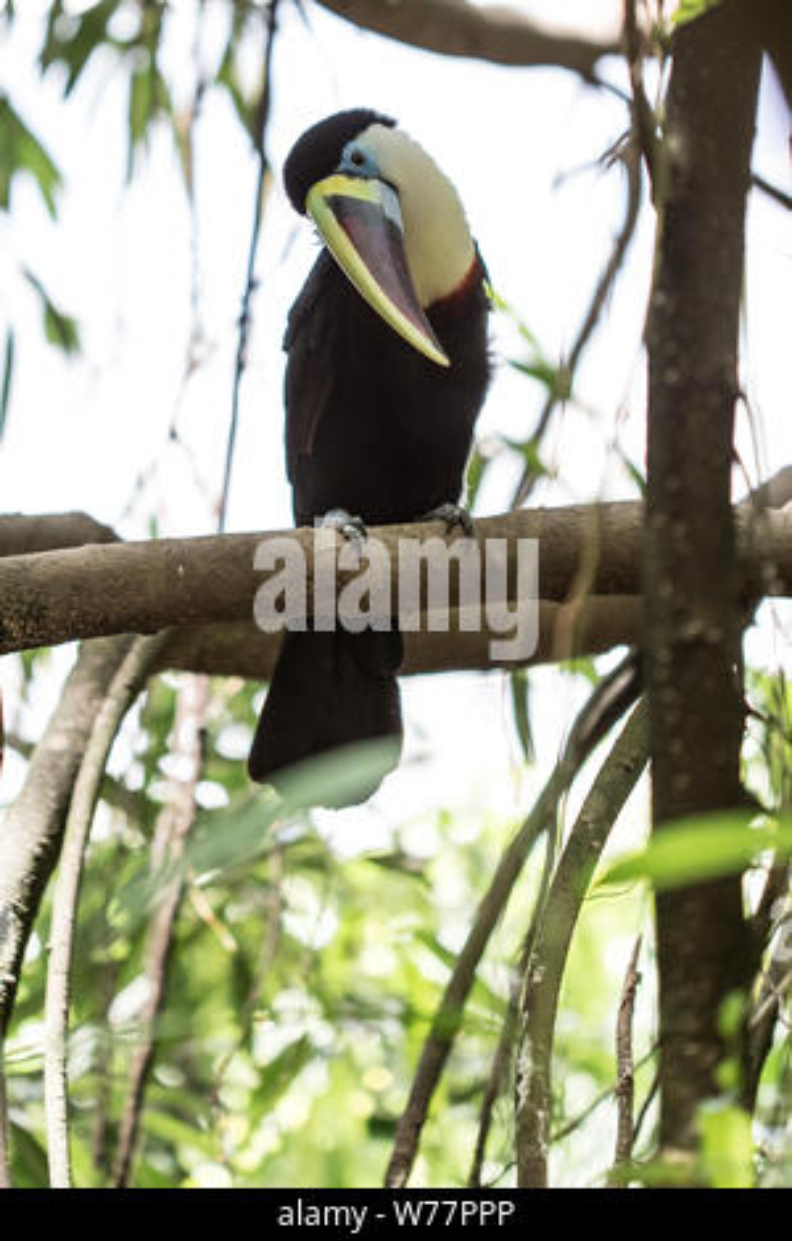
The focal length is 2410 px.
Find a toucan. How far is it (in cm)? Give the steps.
Location: (370, 405)
Opposite edges: (328, 801), (392, 120)
Size in the image = √((392 - 328)² + (801 - 120)²) = 684 px
Physical size ≈ 45.0 cm
Depth = focal length · physical size / size in the image = 2410 · 45.0 / 684 = 158.6 cm
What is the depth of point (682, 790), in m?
0.843
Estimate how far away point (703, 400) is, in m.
0.854
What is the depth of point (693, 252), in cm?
85.9
